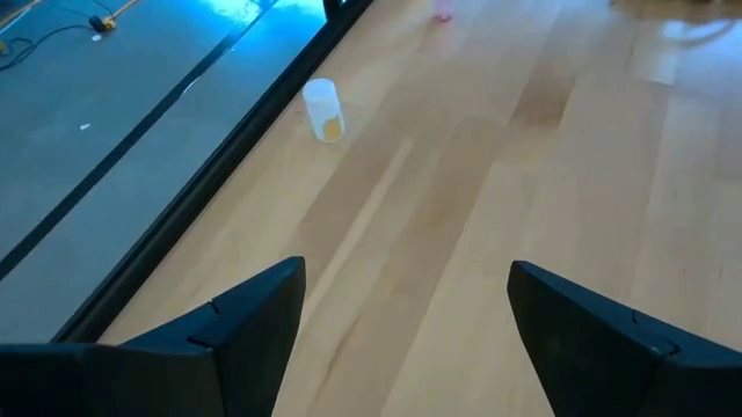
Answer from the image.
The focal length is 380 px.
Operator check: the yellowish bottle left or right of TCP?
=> left
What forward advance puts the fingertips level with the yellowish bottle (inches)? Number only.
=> 11.2
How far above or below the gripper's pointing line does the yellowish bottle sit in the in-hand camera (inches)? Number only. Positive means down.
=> -0.9
